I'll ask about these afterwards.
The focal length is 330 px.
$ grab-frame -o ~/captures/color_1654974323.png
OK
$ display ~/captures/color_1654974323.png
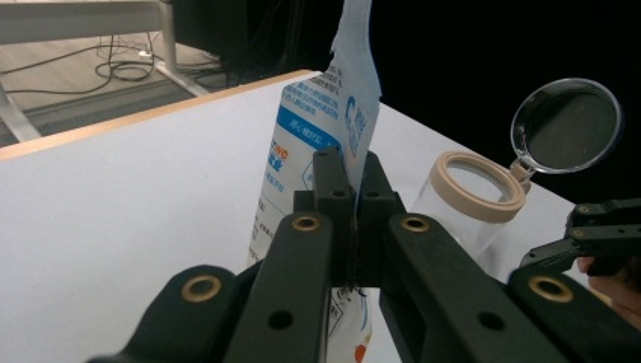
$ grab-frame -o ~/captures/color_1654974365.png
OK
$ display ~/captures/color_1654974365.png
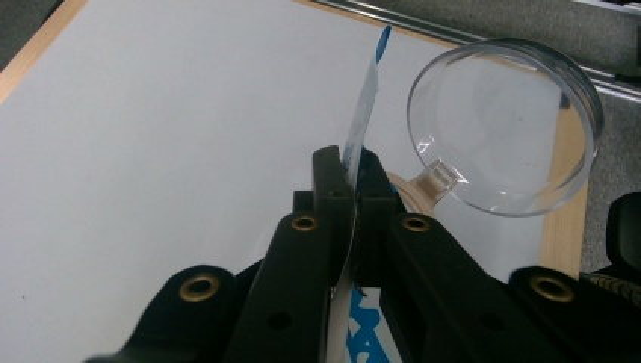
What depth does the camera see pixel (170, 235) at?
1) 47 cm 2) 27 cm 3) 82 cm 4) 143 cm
2) 27 cm

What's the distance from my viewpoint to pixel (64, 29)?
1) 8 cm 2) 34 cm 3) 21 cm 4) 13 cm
2) 34 cm

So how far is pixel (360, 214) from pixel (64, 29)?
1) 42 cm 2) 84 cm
1) 42 cm

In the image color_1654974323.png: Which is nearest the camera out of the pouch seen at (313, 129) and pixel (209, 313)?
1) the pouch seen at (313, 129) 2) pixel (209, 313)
2) pixel (209, 313)

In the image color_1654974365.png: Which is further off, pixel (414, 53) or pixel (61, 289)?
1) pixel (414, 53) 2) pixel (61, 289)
1) pixel (414, 53)

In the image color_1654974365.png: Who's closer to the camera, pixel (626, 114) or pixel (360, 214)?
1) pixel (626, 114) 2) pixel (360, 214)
2) pixel (360, 214)

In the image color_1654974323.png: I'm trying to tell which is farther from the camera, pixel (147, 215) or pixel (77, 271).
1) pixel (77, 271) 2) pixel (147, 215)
2) pixel (147, 215)

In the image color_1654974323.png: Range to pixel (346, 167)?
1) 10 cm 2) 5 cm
1) 10 cm

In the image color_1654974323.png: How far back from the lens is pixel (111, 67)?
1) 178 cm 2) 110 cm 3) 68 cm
1) 178 cm

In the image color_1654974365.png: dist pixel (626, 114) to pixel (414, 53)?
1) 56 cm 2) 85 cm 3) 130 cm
3) 130 cm

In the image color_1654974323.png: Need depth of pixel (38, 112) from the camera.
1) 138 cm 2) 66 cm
1) 138 cm

